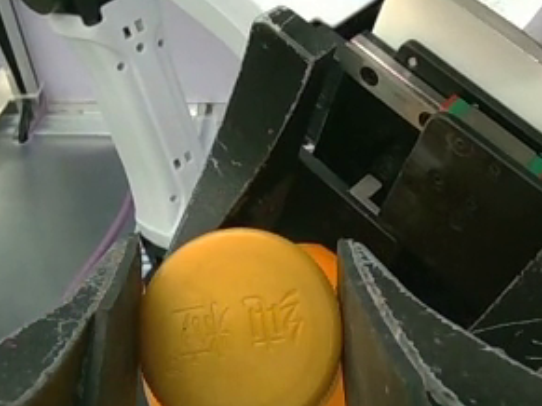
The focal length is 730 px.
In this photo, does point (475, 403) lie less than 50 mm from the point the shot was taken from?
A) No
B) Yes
A
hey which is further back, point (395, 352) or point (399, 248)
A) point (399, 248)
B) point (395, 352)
A
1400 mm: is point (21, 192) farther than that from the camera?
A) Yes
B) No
B
